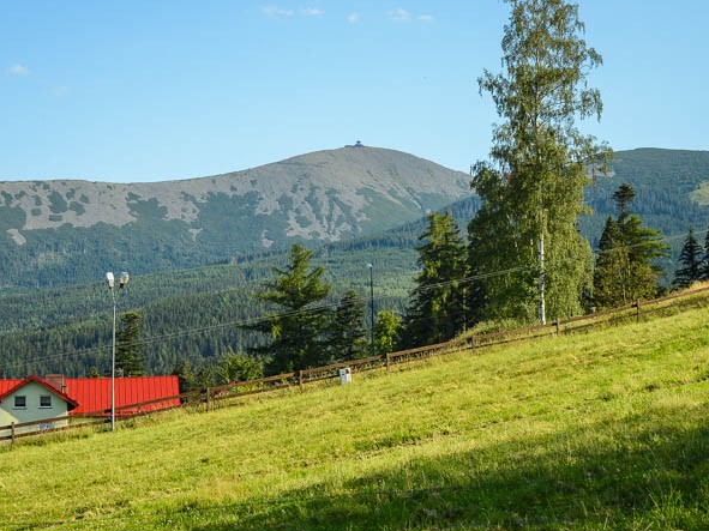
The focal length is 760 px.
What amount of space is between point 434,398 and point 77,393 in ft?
191

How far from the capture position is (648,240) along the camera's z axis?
75.4 m

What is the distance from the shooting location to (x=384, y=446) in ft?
60.9

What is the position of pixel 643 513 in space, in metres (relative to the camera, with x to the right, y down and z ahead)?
(3.02, 2.59, 7.95)

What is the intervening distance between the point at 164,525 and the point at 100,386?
2667 inches

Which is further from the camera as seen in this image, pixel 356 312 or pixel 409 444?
pixel 356 312

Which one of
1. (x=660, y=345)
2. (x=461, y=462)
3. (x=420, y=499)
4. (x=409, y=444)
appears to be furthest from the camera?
(x=660, y=345)

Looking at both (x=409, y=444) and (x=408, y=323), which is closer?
(x=409, y=444)

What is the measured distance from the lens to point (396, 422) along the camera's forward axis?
21471 mm

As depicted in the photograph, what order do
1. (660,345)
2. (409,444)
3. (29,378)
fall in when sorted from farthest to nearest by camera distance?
(29,378) → (660,345) → (409,444)

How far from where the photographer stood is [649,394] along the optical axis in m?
17.8

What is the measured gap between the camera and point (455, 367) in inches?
1336

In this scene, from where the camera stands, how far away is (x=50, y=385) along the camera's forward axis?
2768 inches

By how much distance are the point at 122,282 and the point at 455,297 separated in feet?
120

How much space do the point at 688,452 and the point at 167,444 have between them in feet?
70.9

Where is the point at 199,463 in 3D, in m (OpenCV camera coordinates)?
(-4.35, 5.56, 21.22)

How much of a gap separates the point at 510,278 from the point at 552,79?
11.0 m

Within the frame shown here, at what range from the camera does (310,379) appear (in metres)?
42.0

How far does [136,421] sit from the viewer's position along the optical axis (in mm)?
39262

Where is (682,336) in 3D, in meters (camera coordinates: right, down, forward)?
(11.36, 2.46, 26.47)

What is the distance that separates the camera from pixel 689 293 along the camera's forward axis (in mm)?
37371

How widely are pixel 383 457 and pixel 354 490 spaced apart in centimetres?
418

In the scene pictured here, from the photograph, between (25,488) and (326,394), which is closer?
(25,488)
